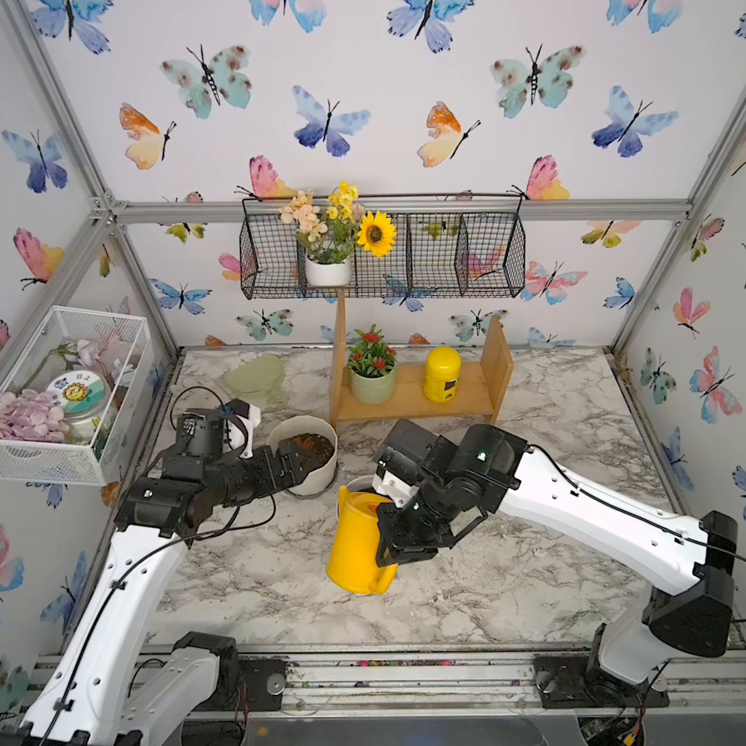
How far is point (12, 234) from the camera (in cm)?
75.5
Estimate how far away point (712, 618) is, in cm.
40.8
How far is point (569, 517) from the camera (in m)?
0.46
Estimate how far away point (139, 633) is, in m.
0.44
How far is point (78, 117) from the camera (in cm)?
83.7
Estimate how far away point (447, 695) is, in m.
0.75
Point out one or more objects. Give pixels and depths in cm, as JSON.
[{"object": "yellow plastic bottle", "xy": [443, 364], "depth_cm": 95.9}, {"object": "green pot red flowers", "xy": [372, 362], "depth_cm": 93.8}, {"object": "pink stones bag", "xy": [27, 414], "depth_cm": 60.6}, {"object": "white pot artificial flowers", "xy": [328, 239], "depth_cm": 96.8}, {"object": "round green labelled tin", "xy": [78, 393], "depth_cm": 66.7}, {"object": "aluminium base rail", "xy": [320, 679], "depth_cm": 76.8}]
